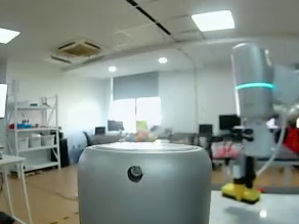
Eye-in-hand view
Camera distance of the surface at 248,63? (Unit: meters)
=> Roughly 0.48 meters
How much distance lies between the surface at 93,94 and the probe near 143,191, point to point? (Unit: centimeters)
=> Roughly 627 centimeters
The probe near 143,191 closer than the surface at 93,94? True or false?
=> True
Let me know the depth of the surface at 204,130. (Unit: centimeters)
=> Roughly 509 centimeters
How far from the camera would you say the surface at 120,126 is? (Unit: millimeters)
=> Roughly 5774 millimeters
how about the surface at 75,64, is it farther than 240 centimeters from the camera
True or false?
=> True
